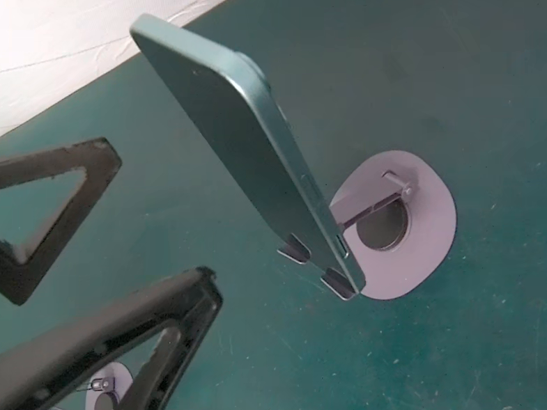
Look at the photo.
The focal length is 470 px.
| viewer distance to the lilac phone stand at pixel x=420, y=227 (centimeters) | 28 |
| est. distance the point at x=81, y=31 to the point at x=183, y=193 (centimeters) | 21 |
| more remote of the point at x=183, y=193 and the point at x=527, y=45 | point at x=183, y=193 |
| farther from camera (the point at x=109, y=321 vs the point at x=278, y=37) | point at x=278, y=37 |
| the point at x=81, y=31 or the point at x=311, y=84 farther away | point at x=81, y=31 |
